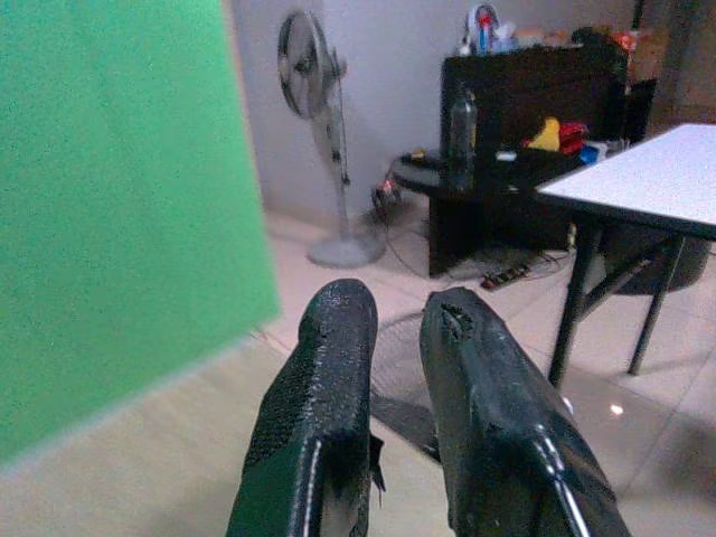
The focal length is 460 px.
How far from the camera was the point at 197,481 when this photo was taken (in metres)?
0.269

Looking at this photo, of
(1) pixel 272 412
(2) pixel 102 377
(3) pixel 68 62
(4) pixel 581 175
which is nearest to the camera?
(1) pixel 272 412

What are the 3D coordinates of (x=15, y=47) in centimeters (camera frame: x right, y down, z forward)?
(-16.7, -10.7, 21.8)

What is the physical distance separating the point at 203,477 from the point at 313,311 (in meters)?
0.237

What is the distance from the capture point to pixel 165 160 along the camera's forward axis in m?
0.283

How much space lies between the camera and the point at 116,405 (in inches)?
12.34

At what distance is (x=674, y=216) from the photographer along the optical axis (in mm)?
560

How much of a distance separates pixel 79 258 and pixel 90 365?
0.239ft

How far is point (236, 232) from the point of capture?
336mm

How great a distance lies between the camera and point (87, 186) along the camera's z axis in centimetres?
25.8

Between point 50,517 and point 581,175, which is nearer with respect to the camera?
point 50,517

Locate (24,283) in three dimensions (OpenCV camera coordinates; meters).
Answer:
(-0.189, 0.008, 0.252)

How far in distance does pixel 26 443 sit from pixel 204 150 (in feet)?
0.703

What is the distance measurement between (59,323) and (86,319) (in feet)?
0.047

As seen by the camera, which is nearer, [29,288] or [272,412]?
[272,412]

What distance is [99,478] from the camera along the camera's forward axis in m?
0.276

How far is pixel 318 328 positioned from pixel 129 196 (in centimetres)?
24.6

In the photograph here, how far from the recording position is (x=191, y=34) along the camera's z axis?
10.60 inches

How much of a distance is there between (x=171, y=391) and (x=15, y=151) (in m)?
0.188

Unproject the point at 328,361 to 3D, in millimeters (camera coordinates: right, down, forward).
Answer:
(-5, 14, 68)

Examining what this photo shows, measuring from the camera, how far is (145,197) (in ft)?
0.926

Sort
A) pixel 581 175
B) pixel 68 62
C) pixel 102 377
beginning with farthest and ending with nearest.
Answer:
pixel 581 175
pixel 102 377
pixel 68 62

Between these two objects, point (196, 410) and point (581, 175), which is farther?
point (581, 175)
